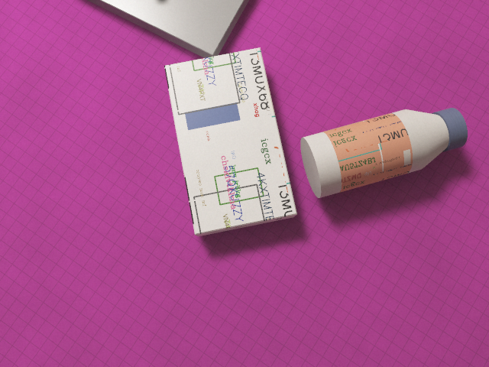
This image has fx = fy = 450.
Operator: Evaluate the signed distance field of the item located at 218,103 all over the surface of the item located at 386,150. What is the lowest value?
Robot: roughly 0.6 inches
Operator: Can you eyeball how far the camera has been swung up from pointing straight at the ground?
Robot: roughly 9 deg
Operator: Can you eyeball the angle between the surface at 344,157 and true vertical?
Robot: roughly 82 deg
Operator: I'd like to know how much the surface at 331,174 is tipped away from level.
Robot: roughly 31 deg
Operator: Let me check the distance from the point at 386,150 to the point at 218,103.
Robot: roughly 4.9 inches
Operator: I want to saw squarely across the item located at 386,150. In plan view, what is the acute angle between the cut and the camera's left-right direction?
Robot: roughly 74 deg
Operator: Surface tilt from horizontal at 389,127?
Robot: roughly 25 deg
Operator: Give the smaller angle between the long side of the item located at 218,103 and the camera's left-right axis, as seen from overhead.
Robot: roughly 79 deg
